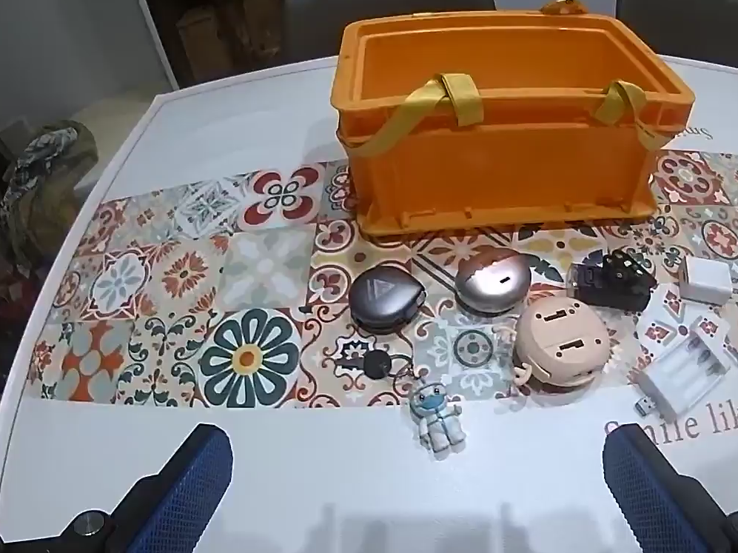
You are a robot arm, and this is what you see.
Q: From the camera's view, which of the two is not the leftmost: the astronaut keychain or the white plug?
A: the white plug
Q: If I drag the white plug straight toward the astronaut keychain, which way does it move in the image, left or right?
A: left
